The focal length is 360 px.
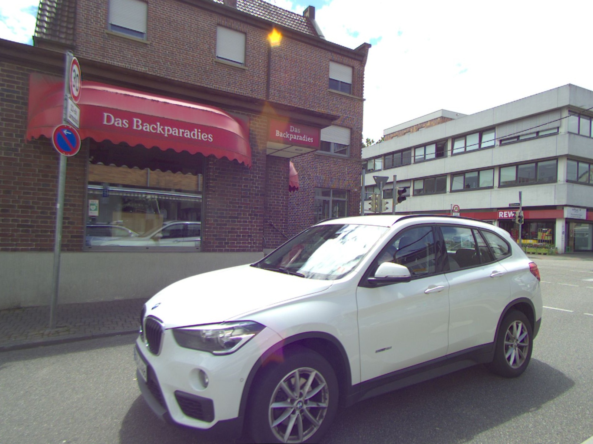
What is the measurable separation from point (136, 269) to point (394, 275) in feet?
17.8

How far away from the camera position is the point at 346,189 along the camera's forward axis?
17994mm

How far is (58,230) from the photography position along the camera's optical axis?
6.07m

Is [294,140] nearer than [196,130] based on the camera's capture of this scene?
No

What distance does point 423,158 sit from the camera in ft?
135

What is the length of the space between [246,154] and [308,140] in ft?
7.21

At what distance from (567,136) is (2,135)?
3400 cm

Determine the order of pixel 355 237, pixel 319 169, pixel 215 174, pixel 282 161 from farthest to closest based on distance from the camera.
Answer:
pixel 319 169, pixel 282 161, pixel 215 174, pixel 355 237

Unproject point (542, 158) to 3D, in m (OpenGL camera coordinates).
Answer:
(19.71, 4.94, -30.02)

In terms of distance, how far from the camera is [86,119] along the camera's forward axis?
5487 mm

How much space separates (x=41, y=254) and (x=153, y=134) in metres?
2.71

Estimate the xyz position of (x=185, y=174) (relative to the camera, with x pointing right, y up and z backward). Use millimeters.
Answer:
(-4250, 1763, -13805)

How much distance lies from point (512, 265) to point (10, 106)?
7602 mm

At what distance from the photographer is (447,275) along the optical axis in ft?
10.1

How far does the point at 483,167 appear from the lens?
3471 cm

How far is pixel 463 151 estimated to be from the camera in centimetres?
3589

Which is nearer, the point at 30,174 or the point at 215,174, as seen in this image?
the point at 30,174

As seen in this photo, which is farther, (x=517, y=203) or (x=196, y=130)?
(x=517, y=203)

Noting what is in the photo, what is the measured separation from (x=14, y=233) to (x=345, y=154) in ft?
47.4

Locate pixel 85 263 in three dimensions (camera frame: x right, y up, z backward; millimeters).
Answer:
(-3765, -711, -6374)

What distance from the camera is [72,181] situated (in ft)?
20.5

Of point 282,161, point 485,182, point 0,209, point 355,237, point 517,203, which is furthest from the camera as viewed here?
point 485,182

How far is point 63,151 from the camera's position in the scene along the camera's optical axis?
199 inches
